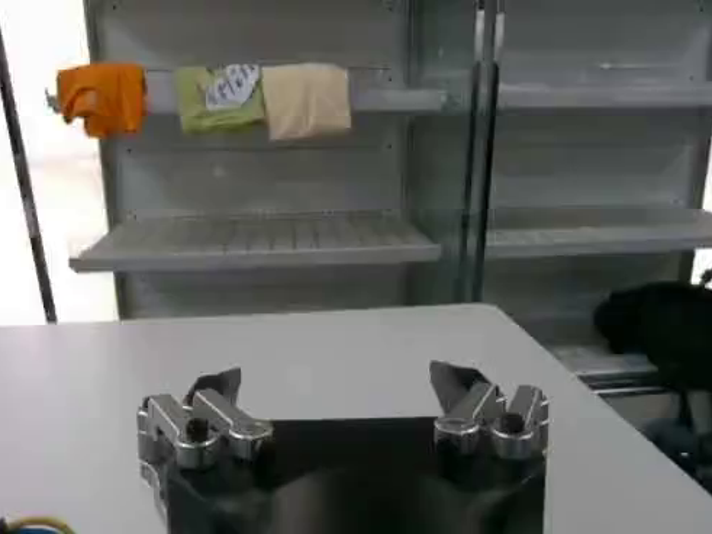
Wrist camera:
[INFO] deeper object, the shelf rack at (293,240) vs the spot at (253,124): shelf rack at (293,240)
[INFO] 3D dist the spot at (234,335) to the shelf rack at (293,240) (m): 0.70
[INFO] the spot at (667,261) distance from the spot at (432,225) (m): 0.98
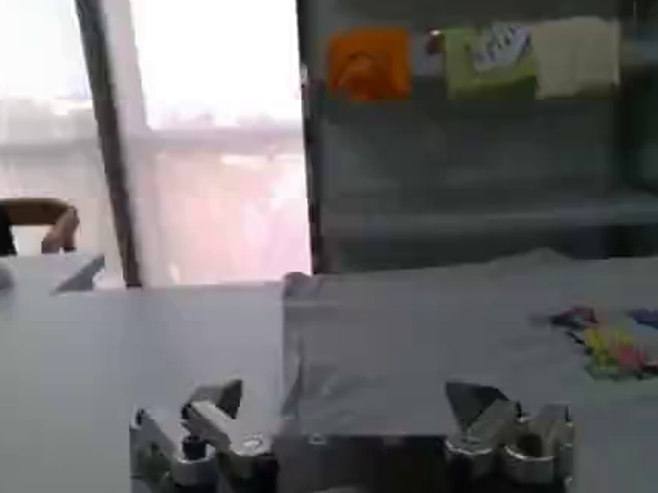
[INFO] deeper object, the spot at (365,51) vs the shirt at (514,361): spot at (365,51)
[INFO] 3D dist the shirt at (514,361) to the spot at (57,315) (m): 0.51
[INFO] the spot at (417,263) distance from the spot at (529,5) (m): 0.81
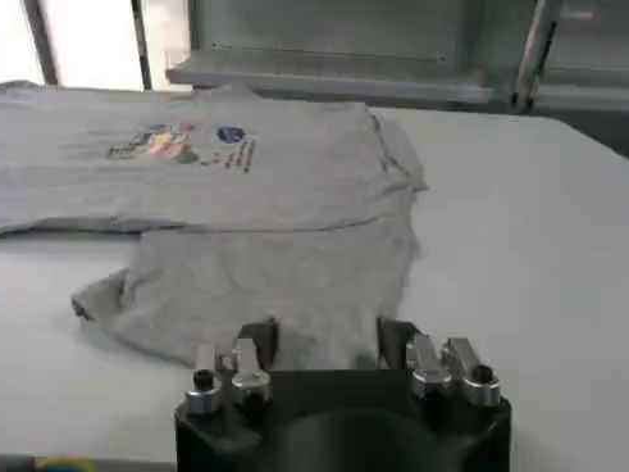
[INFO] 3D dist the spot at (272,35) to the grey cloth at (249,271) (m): 1.39
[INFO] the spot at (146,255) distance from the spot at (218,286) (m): 0.06
